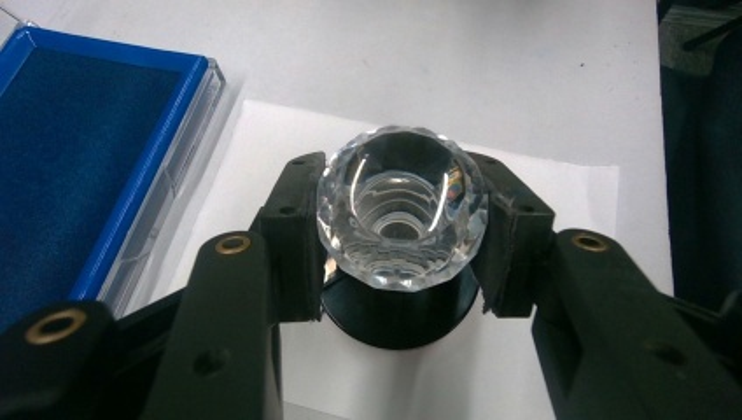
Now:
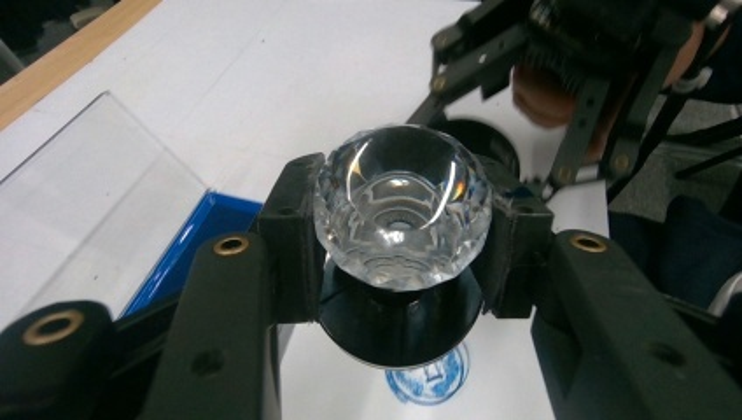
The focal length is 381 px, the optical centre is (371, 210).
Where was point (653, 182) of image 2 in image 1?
hidden
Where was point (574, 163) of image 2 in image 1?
out of view
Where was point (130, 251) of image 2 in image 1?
out of view
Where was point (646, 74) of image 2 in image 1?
moved
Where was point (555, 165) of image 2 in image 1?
moved
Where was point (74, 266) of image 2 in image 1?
out of view
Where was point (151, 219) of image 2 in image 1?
out of view
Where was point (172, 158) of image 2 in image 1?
out of view
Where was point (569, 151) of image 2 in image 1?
moved
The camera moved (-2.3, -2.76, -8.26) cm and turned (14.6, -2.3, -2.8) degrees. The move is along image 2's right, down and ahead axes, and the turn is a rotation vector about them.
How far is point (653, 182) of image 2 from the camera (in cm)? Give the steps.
Same point in image 1: hidden, so can't triangulate
Depth ≈ 107.0 cm
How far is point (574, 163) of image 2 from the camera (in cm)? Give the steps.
Same point in image 1: out of view, so can't triangulate
Depth ≈ 16.3 cm
